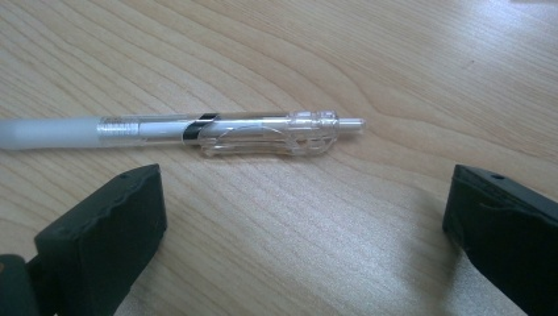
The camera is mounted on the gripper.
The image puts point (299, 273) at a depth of 9.0 cm.
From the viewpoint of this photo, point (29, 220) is 9.7 cm away.
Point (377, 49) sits 13.3 cm from the camera.
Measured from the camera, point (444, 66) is 12.8 cm away.
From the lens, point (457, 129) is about 11.3 cm away.
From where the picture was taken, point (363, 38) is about 13.6 cm away.
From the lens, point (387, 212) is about 9.8 cm away.
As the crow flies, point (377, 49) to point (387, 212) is 7.8 cm.
